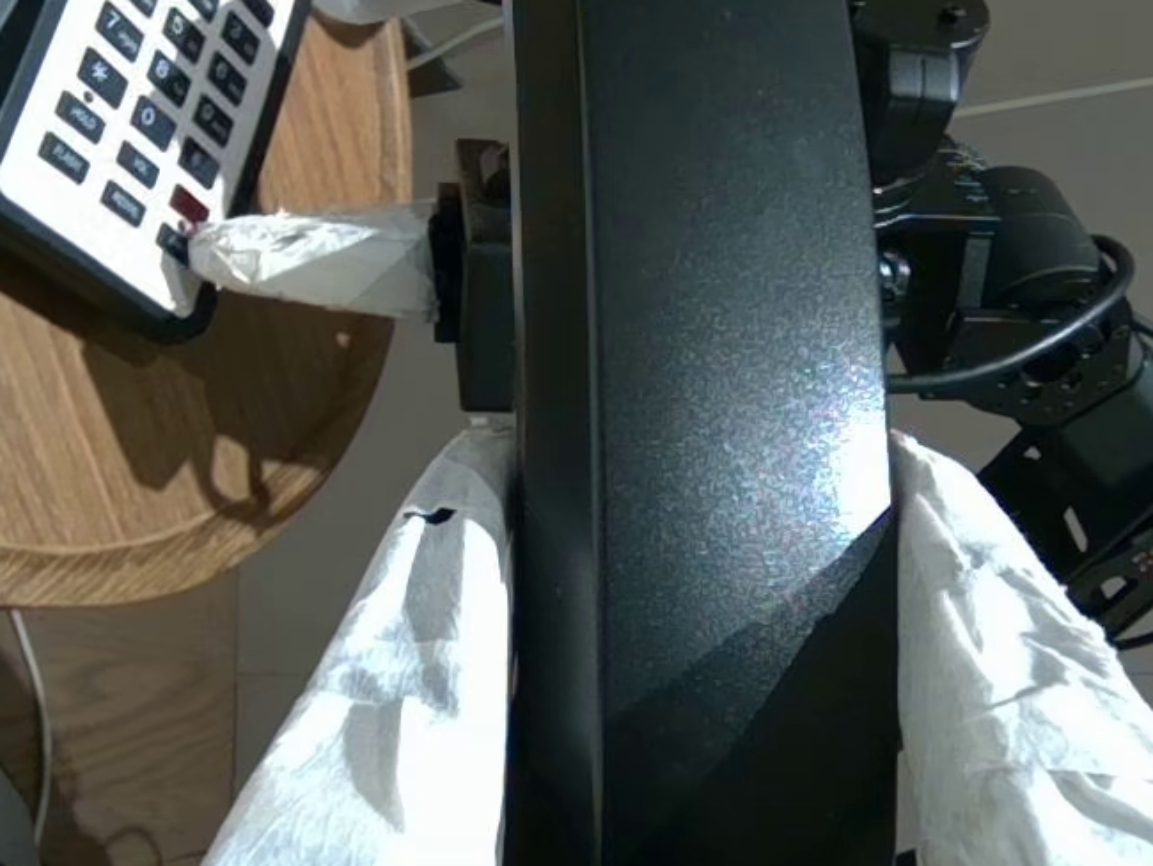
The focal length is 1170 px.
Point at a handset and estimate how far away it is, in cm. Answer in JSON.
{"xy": [692, 226], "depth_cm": 9.7}
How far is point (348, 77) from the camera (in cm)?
50.9
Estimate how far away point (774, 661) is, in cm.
9.5
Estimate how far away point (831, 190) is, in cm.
10.1
